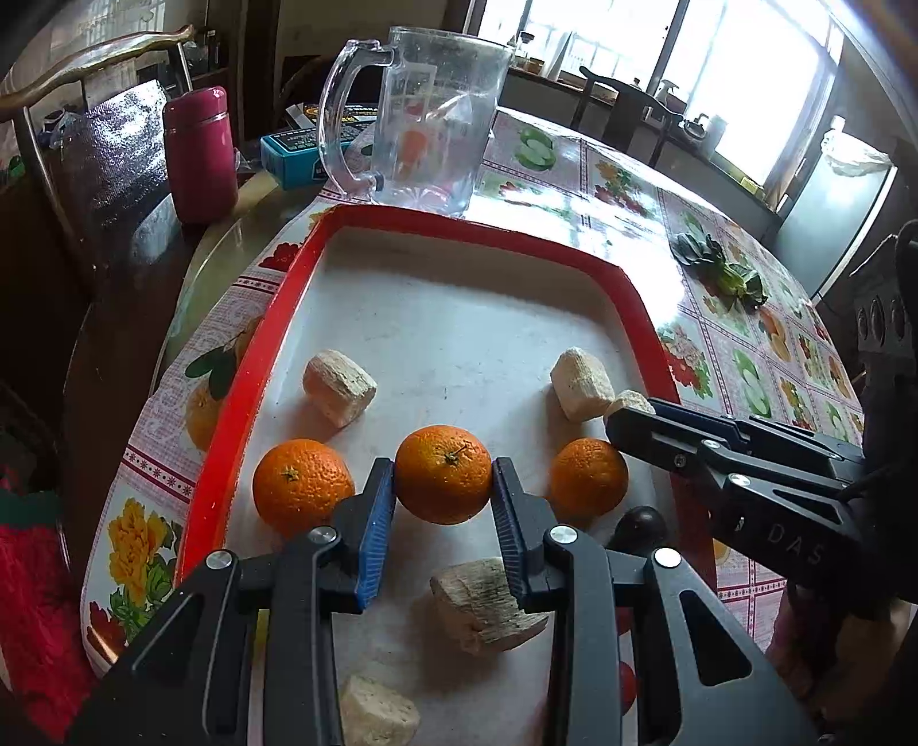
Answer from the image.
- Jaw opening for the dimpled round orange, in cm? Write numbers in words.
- three centimetres
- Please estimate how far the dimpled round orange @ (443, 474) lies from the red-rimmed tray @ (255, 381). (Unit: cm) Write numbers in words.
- eight centimetres
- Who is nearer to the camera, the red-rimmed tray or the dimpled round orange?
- the dimpled round orange
